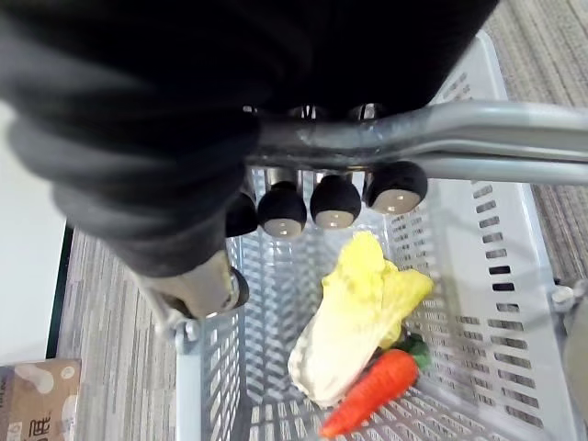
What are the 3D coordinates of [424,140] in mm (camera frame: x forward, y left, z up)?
(77, -38, 25)

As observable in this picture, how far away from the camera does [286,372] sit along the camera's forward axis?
32.6cm

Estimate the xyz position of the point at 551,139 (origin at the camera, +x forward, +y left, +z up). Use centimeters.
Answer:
(8.0, -7.8, 2.7)

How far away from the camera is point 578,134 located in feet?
0.259

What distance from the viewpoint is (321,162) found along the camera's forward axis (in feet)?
0.272

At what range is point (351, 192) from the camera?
3.91 inches

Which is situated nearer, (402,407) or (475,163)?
(475,163)

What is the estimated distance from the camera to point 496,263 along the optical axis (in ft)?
0.742

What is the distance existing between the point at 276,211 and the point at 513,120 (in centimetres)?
7.6

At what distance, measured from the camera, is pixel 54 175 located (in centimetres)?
4.7

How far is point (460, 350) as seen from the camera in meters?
0.270

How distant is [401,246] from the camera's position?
35.3 centimetres

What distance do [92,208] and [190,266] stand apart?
0.089ft

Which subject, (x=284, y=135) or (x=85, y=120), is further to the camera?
(x=284, y=135)

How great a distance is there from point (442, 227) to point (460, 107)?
24.2 cm

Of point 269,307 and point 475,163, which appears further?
point 269,307

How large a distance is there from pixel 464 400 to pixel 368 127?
0.306 m
